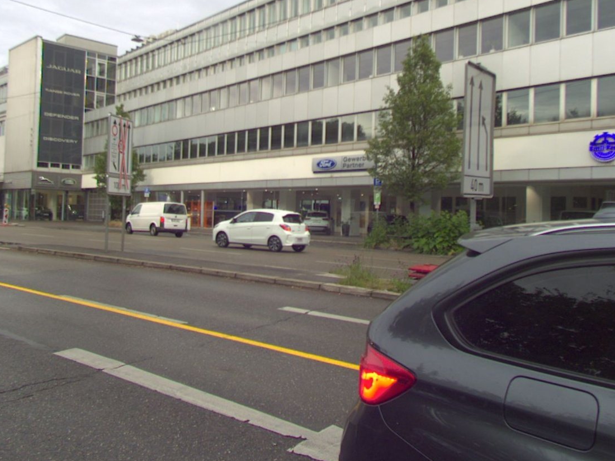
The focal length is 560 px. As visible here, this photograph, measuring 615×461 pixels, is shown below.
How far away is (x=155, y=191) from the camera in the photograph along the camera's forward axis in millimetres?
48147

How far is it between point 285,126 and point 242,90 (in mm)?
7544

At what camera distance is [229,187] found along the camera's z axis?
40628 mm

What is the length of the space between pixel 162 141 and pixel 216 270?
1513 inches

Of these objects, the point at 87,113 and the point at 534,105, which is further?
the point at 87,113

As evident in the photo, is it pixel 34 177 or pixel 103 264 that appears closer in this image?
pixel 103 264

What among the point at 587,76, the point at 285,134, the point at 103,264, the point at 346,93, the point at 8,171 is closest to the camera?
the point at 103,264

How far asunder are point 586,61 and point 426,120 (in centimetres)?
662

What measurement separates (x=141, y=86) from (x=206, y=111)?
541 inches

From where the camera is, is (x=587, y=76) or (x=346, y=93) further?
(x=346, y=93)

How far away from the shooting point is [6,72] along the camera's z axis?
2432 inches

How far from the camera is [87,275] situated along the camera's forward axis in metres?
11.1

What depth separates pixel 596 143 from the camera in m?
23.3

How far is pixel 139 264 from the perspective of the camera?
41.5 feet

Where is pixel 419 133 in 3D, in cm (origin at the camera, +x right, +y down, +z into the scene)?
(501, -430, 2573)

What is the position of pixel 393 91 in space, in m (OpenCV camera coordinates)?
(3.99, -6.34, 26.31)

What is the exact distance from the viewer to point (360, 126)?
34.9m

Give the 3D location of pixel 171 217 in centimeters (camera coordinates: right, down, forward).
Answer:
(-748, -67, 3010)

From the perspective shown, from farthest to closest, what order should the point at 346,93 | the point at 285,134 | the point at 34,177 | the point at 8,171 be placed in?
the point at 8,171 > the point at 34,177 > the point at 285,134 > the point at 346,93

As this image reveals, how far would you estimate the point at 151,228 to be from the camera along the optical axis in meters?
31.0

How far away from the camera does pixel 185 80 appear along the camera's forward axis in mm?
52838

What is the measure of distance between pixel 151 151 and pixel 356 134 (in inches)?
935

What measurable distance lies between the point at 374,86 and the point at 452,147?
25.5 feet
